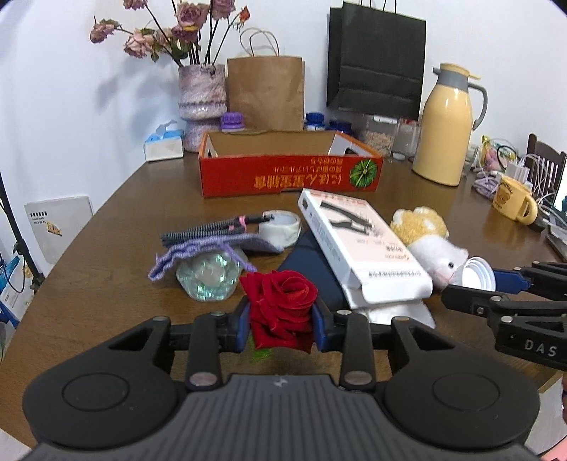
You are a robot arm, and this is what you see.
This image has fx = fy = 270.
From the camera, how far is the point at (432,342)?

Approximately 3.1 inches

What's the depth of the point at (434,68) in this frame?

Approximately 18.9 inches

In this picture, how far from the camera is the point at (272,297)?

Approximately 5.2 inches

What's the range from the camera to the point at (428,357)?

Approximately 2.5 inches

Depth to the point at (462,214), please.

Approximately 17.2 inches

